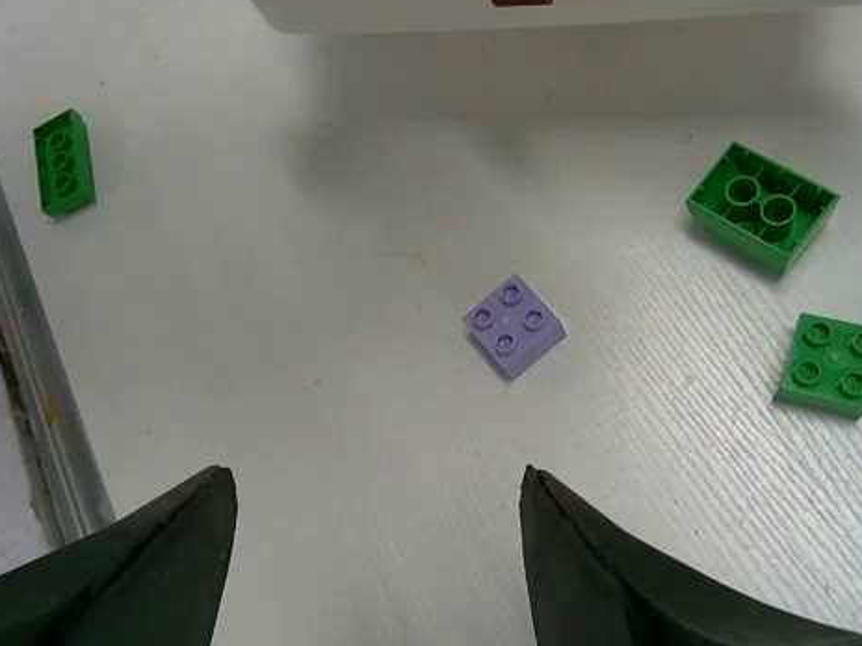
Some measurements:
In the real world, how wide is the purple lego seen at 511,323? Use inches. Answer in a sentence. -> A grasp on the purple lego seen at 511,323 requires a jaw opening of about 1.2 inches.
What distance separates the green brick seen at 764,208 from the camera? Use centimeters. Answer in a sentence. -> Measured from the camera, the green brick seen at 764,208 is 29.1 centimeters away.
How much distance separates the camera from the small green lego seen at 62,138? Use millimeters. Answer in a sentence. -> The small green lego seen at 62,138 lies at roughly 457 millimeters from the camera.
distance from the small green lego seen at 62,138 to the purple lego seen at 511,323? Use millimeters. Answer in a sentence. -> The purple lego seen at 511,323 lies at a distance from the small green lego seen at 62,138 of about 328 millimeters.
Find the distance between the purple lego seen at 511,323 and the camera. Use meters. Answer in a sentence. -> In camera coordinates, the purple lego seen at 511,323 has a depth of 0.316 meters.
